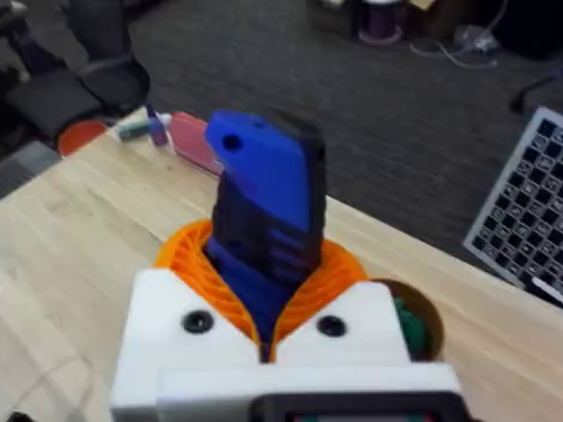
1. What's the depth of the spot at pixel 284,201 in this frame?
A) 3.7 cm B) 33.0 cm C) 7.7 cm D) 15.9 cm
D)
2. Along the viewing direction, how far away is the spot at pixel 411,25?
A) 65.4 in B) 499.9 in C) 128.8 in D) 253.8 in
C)
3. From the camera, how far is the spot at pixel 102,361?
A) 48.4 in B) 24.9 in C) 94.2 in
B)
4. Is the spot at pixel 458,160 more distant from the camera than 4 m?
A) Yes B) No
B)
